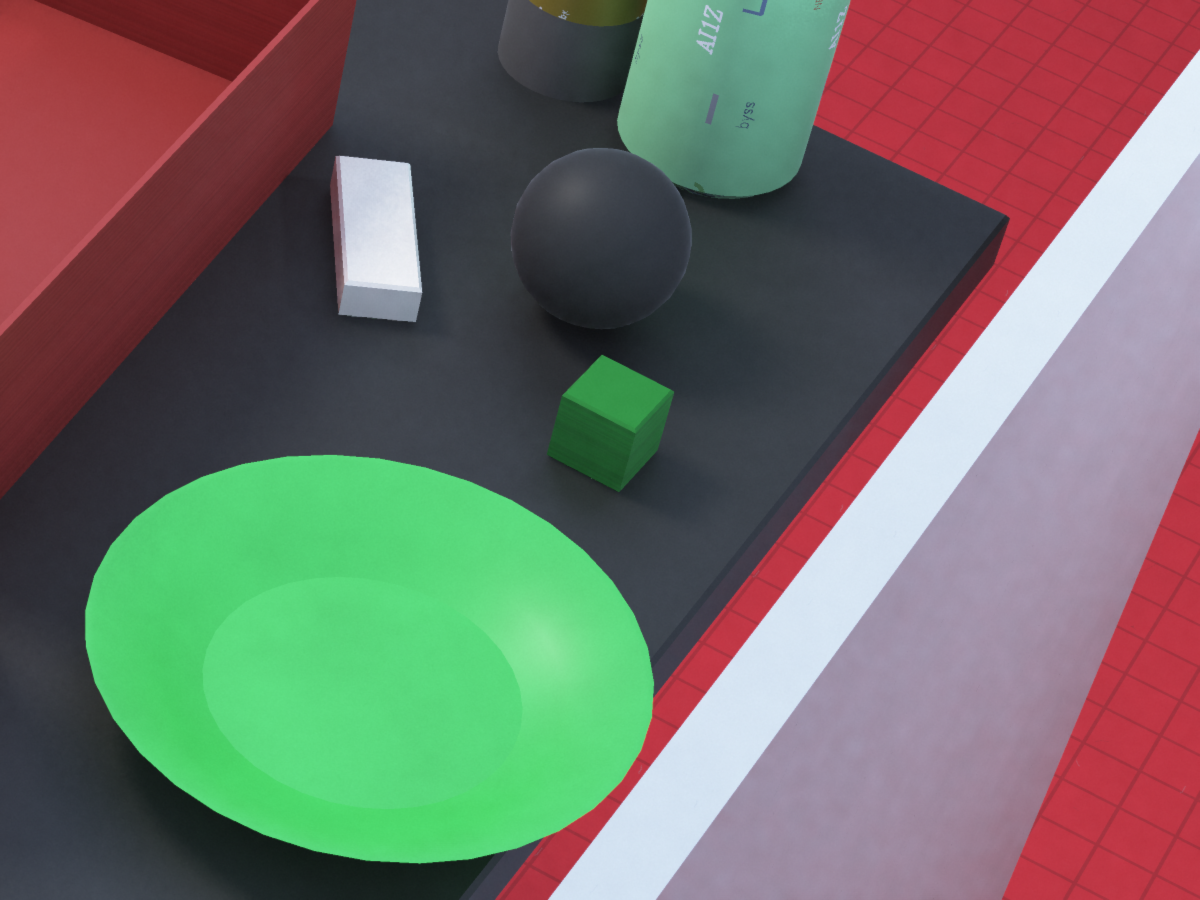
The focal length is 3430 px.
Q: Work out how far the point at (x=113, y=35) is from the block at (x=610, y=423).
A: That's roughly 0.31 metres.
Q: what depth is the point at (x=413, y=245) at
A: Roughly 1.35 metres from the viewpoint.
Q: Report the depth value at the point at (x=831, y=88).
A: That's 2.97 metres.
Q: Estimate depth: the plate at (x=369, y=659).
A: The plate at (x=369, y=659) sits about 1.19 metres away.
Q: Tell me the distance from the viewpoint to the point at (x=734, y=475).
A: About 1.32 metres from the camera.
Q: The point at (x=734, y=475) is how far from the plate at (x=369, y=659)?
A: Roughly 0.19 metres in a straight line.
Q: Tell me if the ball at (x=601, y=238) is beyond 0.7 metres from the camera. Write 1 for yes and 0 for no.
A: 1
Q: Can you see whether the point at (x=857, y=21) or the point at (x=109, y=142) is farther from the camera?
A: It's the point at (x=857, y=21).
